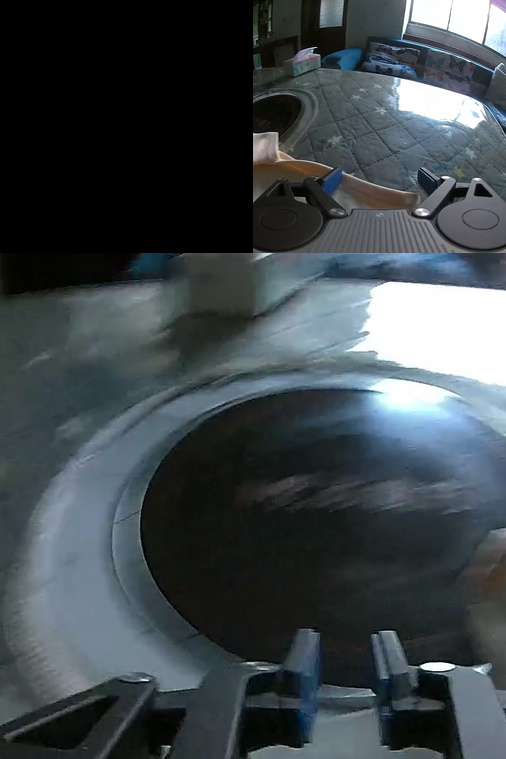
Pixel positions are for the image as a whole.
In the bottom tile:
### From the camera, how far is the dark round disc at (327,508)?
10.8 in

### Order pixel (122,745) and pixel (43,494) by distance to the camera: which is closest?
pixel (122,745)

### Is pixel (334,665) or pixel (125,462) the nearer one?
pixel (334,665)

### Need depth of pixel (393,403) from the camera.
13.5 in

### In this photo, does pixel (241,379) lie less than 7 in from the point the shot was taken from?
no

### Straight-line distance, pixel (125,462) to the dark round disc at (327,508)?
4.9 in

